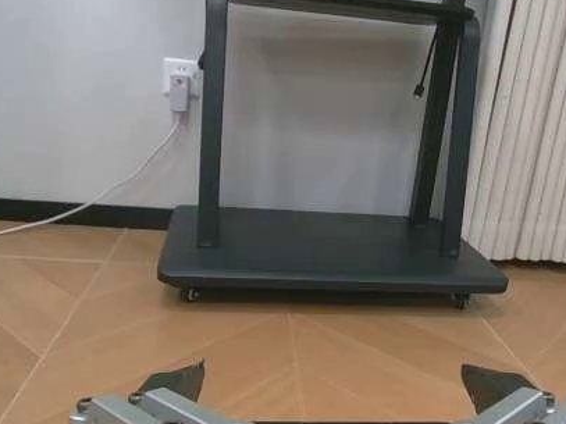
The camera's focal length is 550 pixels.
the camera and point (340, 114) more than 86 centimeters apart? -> Yes.
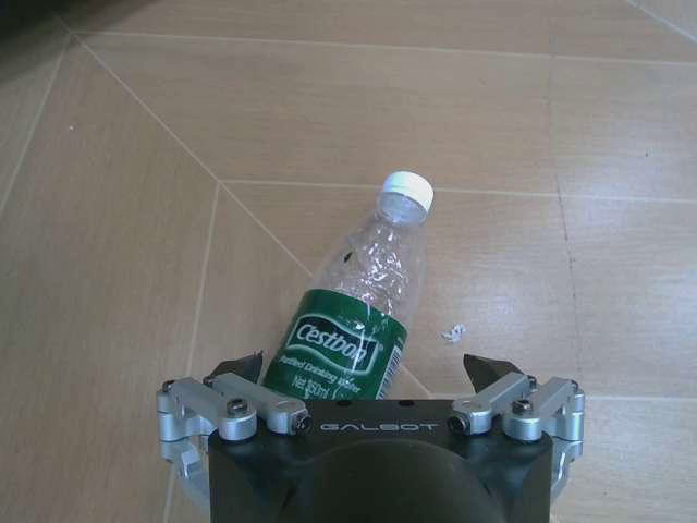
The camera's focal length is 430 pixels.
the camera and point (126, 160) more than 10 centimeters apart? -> Yes.
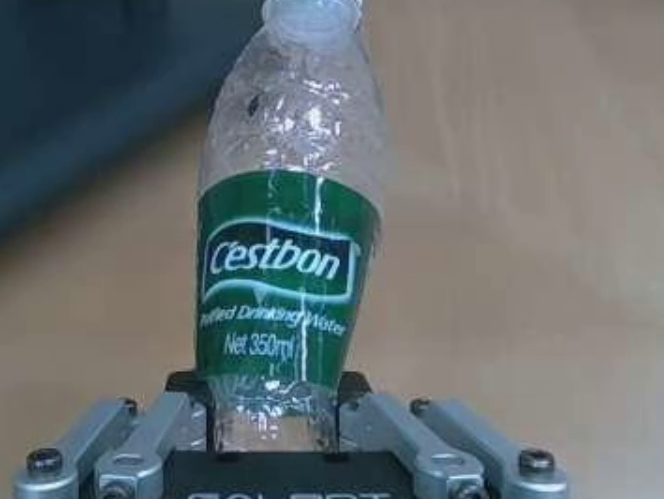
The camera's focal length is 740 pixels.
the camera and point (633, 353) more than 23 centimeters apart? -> Yes.
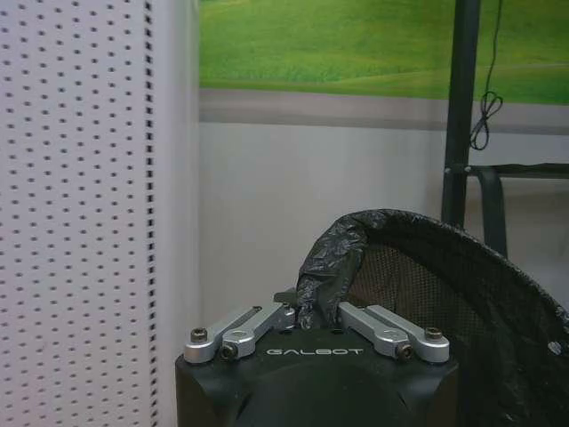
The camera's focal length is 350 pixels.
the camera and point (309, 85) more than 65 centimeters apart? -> Yes.
